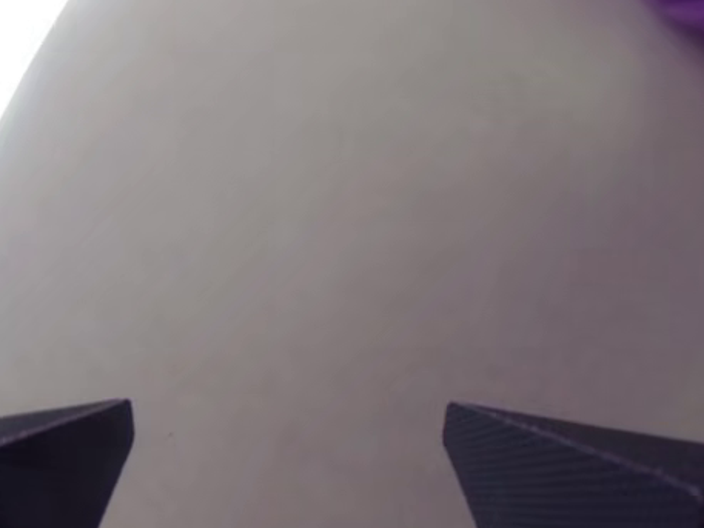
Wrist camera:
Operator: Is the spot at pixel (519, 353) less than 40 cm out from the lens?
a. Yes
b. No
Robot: a
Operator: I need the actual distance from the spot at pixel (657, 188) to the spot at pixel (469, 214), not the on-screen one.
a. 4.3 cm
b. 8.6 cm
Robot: b
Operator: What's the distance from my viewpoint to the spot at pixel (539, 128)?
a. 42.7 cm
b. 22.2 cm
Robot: b
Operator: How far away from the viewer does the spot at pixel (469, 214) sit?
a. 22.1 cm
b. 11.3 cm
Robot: a
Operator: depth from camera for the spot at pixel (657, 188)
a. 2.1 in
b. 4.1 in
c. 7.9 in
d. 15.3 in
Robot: c
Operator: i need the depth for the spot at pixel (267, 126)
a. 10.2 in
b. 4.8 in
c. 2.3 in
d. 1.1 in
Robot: a
